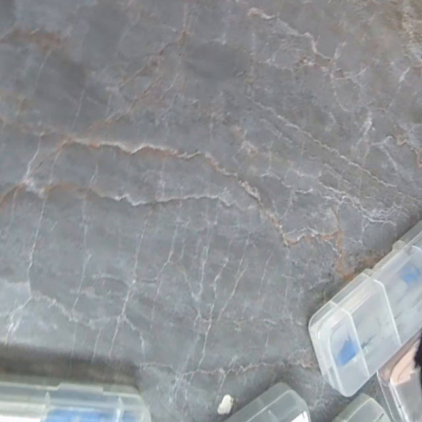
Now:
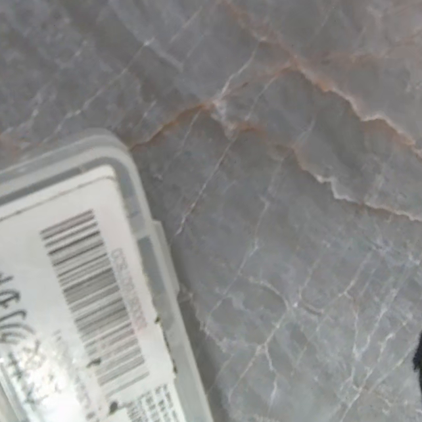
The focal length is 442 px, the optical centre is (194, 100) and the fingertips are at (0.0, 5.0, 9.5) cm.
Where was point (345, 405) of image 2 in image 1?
[203, 335]
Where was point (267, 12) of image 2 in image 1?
[39, 118]
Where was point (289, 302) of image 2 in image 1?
[128, 281]
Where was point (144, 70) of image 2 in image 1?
out of view
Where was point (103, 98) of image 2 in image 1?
out of view
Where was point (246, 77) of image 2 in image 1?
[40, 159]
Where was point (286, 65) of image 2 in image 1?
[64, 142]
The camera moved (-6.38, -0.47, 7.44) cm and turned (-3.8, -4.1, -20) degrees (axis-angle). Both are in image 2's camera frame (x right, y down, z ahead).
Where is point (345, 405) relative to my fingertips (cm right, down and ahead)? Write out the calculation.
Same point in image 1: (203, 335)
Lens distortion: small
Corrected for the turn = (203, 335) rotated by (3.8, 4.1, 20) degrees = (160, 293)
Parallax in x = 160 - 345 = -185 px
Pixels from centre = 160 - 194 = -34 px
Depth = (focal length × move right - pixels from centre × move ahead) / parallax = (442 × (-6.38) - (-34) × 7.44) / (-185) = (-2819.96 - (-252.96)) / (-185) = -2567 / (-185) = 13.9 cm
Right of the camera ≈ 4.7 cm
Down from the camera ≈ 9.0 cm
Offset = (right, down, depth) - fingertips = (4.7, 9.0, 13.9) - (0.0, 5.0, 9.5) = (4.7, 4.0, 4.4) cm
Would the fingertips close on that exact spot? no
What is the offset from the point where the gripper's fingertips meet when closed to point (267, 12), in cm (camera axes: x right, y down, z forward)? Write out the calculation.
Same point in image 1: (39, 118)
Lens distortion: small
Corrected for the turn = (39, 118) rotated by (3.8, 4.1, 20) degrees = (81, 41)
Parallax in x = 81 - 267 = -186 px
Pixels from centre = 81 - 194 = -113 px
Depth = (focal length × move right - pixels from centre × move ahead) / parallax = (442 × (-6.38) - (-113) × 7.44) / (-186) = (-2819.96 - (-840.72)) / (-186) = -1979.24 / (-186) = 10.6 cm
Right of the camera = (x - centre x) × depth / focal length = (267 - 194) × 10.6 / 442 = 1.8 cm
Down from the camera = (y - centre y) × depth / focal length = (12 - 100) × 10.6 / 442 = -2.1 cm
Offset = (right, down, depth) - fingertips = (1.8, -2.1, 10.6) - (0.0, 5.0, 9.5) = (1.8, -7.1, 1.1) cm
Would the fingertips close on that exact spot? no
